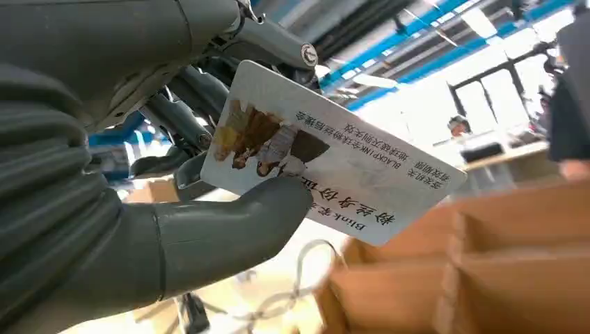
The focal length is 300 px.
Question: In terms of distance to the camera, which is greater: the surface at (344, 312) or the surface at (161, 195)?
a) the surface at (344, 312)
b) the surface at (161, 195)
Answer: b

